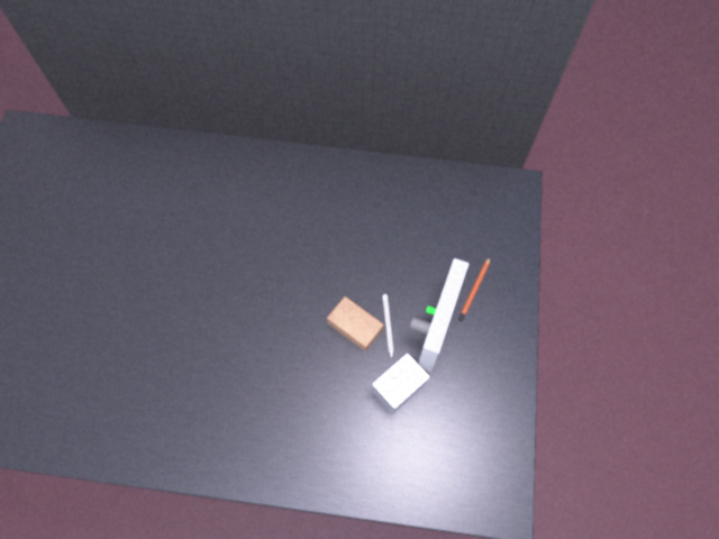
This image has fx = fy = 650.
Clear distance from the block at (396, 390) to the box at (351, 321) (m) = 0.059 m
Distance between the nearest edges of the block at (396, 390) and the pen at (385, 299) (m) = 0.020 m
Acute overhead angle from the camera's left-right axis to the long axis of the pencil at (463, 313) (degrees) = 63 deg
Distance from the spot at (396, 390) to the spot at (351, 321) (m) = 0.147 m
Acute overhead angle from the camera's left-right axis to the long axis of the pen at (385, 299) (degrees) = 85 deg
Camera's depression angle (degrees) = 66 deg
